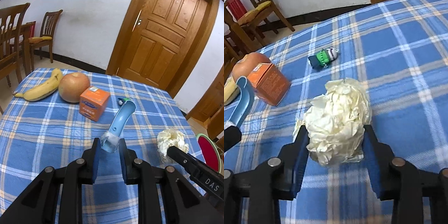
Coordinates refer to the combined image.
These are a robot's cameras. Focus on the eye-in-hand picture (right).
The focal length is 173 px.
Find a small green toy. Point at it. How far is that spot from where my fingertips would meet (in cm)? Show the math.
Where the fingertips would meet: at (336, 133), depth ≈ 12.9 cm
Small green toy: at (324, 57), depth ≈ 25.0 cm
Forward = object depth - fingertip depth = 25.0 - 12.9 = 12.1 cm
Right of the fingertips ≈ -1.7 cm
Down from the fingertips ≈ -7.8 cm
Distance = √(forward² + right² + down²) = √(12.1² + (-1.7)² + (-7.8)²) = 14.5 cm
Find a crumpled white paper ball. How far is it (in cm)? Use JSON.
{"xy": [339, 119], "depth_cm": 11.2}
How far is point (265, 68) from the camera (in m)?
0.231
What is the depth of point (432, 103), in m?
0.154
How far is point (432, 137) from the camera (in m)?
0.133
